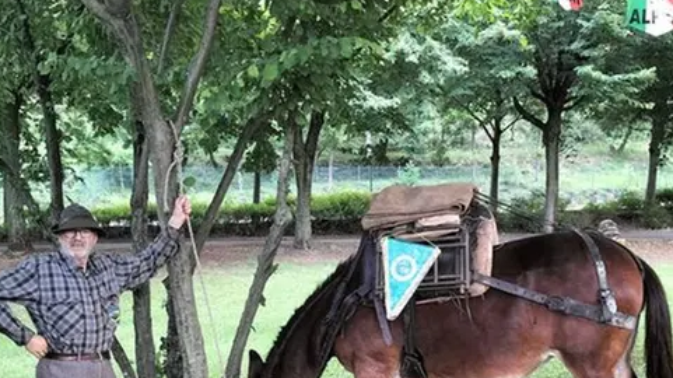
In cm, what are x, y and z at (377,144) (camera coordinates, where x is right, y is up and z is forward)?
(149, 159, 2800)

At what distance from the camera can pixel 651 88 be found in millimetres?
18244

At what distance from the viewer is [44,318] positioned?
141 inches

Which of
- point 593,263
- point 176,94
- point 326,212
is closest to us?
point 593,263

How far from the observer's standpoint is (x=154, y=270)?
13.1 feet

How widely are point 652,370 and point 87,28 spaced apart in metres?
3.92

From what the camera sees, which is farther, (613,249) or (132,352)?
(132,352)

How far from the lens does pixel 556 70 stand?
58.7ft

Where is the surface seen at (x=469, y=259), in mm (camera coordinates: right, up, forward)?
(697, -370, 3962)

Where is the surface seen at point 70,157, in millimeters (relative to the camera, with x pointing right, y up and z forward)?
(-7927, 913, 23662)

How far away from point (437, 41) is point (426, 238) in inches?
602

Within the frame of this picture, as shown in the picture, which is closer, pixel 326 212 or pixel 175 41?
pixel 175 41

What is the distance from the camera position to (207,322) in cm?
991

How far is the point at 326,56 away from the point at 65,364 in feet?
6.36

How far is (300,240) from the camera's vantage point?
1850 centimetres

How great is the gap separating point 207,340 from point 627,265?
603 cm

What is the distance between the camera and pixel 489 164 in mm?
30558

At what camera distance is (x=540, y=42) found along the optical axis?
17.4 metres

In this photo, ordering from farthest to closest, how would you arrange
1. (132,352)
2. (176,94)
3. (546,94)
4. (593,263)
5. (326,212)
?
(326,212)
(546,94)
(132,352)
(176,94)
(593,263)

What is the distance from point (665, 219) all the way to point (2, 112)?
20135 millimetres

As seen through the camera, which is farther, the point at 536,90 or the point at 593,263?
the point at 536,90

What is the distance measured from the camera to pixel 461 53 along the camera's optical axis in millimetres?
18473

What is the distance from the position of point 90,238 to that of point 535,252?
2310 millimetres
